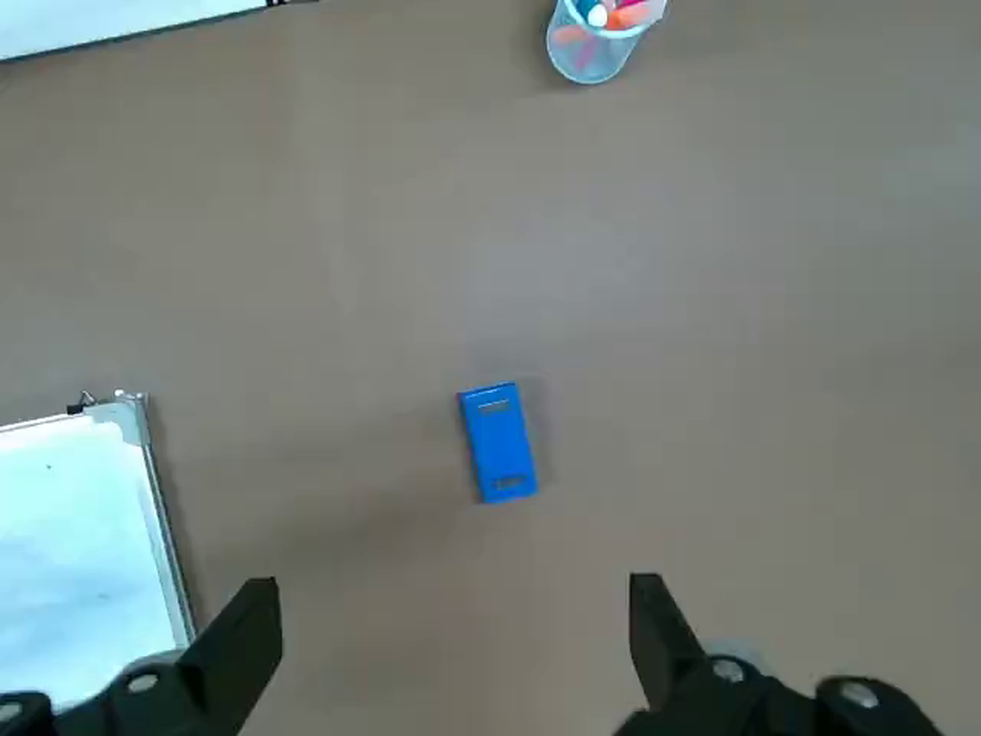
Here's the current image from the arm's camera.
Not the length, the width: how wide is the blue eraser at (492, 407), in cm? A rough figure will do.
Around 5 centimeters, I'd say.
